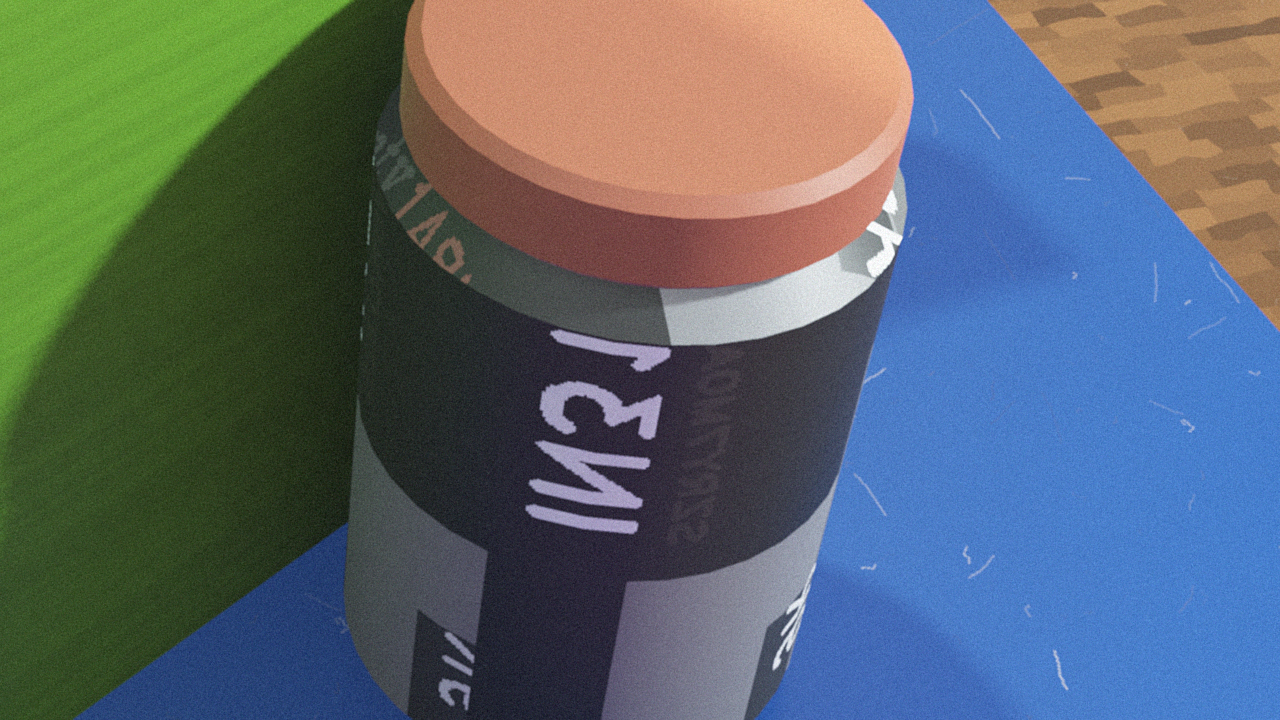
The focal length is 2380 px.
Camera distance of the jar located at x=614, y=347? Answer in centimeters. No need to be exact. around 30 centimetres
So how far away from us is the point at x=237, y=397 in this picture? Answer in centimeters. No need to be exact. around 35 centimetres
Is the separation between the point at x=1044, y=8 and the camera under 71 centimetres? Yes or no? no
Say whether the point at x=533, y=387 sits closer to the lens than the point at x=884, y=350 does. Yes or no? yes
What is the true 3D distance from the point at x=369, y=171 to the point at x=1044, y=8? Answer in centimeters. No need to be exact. around 140 centimetres
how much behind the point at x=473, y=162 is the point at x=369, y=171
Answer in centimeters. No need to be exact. around 5 centimetres
